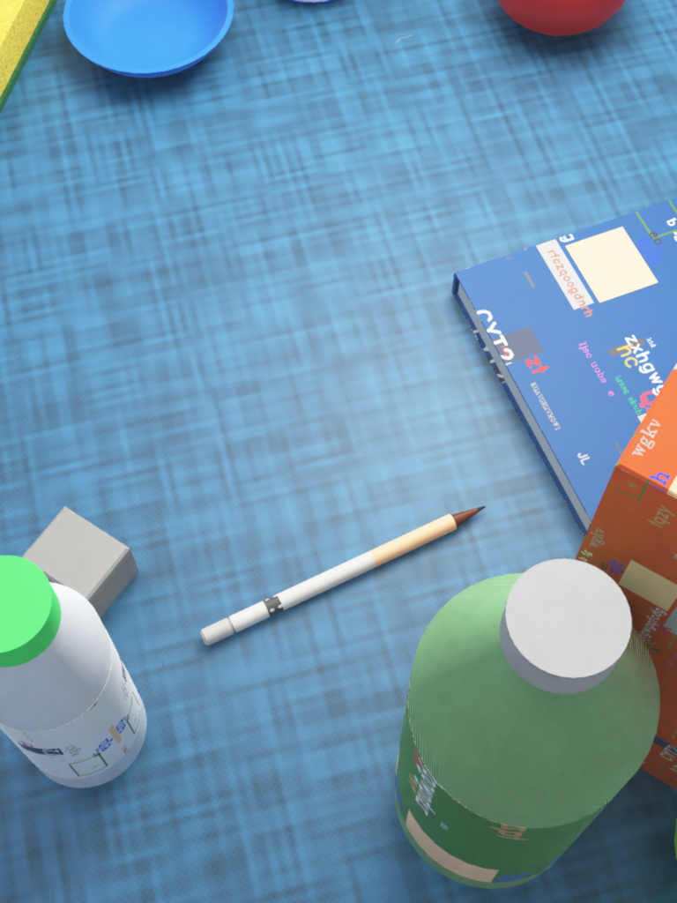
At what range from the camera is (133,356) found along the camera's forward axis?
0.548 meters

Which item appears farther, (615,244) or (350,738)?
(615,244)

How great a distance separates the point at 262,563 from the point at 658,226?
0.794 feet

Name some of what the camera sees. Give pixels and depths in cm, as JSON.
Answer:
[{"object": "block", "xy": [83, 559], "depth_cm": 47.5}, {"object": "pen", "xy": [334, 577], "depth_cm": 49.0}]

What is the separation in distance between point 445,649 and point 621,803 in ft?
0.540

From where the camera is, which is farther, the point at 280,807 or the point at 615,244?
the point at 615,244

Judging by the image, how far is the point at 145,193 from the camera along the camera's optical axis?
0.592 m

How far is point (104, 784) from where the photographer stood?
0.458 metres

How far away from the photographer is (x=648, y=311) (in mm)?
538

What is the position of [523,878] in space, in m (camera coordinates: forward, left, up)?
(0.429, -0.065, -0.151)

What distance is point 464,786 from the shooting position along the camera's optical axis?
0.327 meters

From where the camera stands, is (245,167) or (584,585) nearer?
(584,585)

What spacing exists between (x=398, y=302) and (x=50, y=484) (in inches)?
6.99

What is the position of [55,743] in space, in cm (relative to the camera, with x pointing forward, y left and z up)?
(40.1, 9.4, -9.7)

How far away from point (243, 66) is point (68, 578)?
0.992 ft

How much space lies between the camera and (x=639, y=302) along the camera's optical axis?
54.1 cm

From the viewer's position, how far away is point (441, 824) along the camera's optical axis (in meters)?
0.380

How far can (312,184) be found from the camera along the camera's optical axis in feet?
1.949
